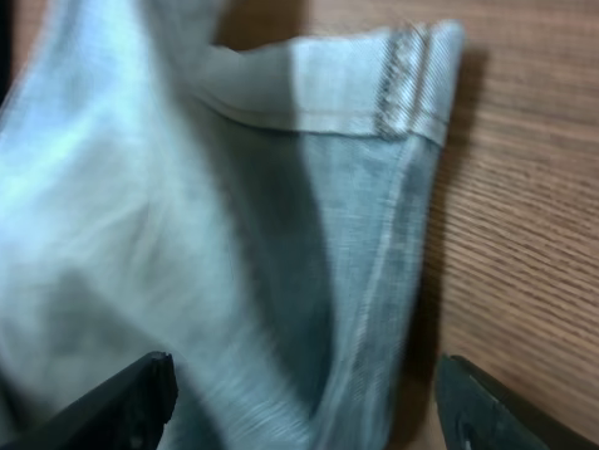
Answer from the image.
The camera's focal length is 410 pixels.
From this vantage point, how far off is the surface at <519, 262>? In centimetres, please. Roughly 10.7 centimeters.
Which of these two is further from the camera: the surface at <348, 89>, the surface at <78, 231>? The surface at <78, 231>, by depth.
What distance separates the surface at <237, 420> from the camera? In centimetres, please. Close to 13.0 centimeters.
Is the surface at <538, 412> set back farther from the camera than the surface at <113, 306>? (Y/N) N
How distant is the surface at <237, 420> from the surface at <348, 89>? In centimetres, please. The distance is about 11.1 centimeters.
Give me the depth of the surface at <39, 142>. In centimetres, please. Somewhere near 20.6 centimeters.
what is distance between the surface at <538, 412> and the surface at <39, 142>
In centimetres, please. 23.2 centimeters or so.
